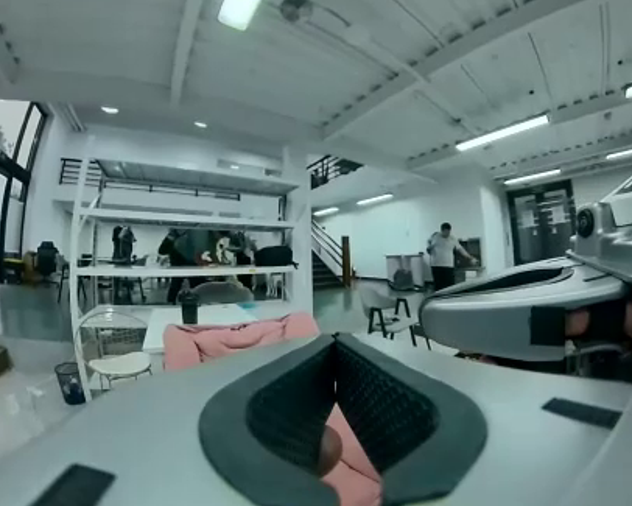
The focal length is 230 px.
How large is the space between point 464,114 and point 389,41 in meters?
1.650

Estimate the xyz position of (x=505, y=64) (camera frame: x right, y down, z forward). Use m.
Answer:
(1.877, -1.821, 1.443)

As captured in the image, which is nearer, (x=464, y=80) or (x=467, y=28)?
(x=467, y=28)

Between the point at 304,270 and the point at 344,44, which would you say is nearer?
the point at 344,44

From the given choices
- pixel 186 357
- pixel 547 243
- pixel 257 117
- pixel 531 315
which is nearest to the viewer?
pixel 531 315

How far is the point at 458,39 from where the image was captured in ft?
4.159

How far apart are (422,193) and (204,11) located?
485.5 cm

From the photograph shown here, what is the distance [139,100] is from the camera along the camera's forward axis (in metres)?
1.910

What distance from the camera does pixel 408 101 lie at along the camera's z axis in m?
2.323

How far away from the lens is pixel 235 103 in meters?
2.449

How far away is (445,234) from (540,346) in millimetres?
4671

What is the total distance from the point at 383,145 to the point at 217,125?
8.540 ft

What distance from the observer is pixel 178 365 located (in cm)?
76.7

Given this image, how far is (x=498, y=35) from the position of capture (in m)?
0.987

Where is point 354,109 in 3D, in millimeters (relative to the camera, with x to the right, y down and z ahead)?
(439, -1706, 2456)

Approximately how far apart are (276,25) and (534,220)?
19.776 feet

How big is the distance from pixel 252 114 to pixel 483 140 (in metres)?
2.980

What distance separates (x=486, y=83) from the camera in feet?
5.826

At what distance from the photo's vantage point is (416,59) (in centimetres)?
164.3

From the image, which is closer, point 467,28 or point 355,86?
point 467,28

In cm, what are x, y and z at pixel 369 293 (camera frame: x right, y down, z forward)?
(56.8, 44.3, 249.3)

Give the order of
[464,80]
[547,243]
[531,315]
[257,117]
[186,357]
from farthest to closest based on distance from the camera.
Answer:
1. [547,243]
2. [257,117]
3. [464,80]
4. [186,357]
5. [531,315]

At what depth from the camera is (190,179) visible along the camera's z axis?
6.929 ft
